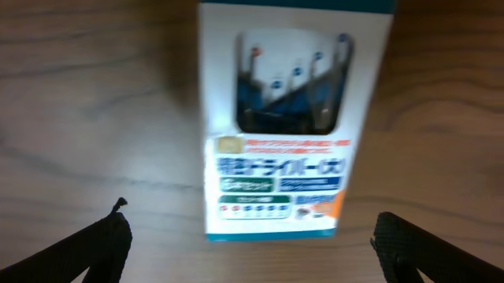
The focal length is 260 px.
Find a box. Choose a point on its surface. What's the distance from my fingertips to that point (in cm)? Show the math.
Where the fingertips would meet: pixel (249, 234), depth ≈ 9.5 cm
Box: pixel (291, 51), depth ≈ 11.8 cm
Forward = object depth - fingertip depth = 11.8 - 9.5 = 2.3 cm
Right of the fingertips ≈ 2.0 cm
Down from the fingertips ≈ -7.6 cm
Straight-line distance = √(forward² + right² + down²) = √(2.3² + 2.0² + (-7.6)²) = 8.2 cm
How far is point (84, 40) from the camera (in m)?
0.114
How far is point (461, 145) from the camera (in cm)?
15.9
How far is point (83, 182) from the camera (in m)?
0.145
